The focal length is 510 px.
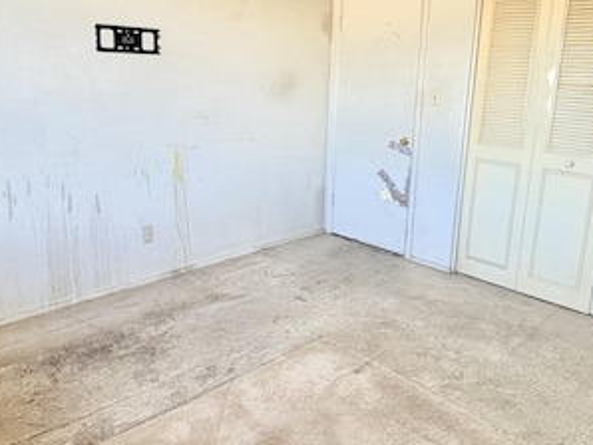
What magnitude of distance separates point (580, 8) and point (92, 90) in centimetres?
283

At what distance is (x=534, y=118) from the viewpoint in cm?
310

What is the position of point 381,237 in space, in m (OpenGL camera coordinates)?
(0.68, -0.10, -4.11)

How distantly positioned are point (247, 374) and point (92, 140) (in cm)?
161

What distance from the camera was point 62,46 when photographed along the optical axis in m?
2.69

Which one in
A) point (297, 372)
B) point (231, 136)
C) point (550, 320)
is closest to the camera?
point (297, 372)

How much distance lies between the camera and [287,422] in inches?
83.4

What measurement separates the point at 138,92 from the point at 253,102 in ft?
2.94

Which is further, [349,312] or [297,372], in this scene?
[349,312]

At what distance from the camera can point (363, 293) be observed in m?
3.30

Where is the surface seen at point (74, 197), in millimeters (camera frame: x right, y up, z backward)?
(-1278, 159, -2959)

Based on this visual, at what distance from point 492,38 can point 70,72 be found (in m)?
2.57

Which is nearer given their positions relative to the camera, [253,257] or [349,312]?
[349,312]

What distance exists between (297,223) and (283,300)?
1.22 meters

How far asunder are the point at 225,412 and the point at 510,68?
2599mm

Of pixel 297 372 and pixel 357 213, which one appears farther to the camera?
pixel 357 213

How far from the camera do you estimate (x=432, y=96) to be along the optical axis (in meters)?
3.54

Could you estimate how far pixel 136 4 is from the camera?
2906mm

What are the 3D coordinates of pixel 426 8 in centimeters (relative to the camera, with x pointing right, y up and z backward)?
(91, 150, -341)

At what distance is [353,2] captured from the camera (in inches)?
152

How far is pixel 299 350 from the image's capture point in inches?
104

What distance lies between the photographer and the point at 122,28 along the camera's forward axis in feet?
9.46

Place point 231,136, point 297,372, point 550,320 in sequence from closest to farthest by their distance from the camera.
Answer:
1. point 297,372
2. point 550,320
3. point 231,136
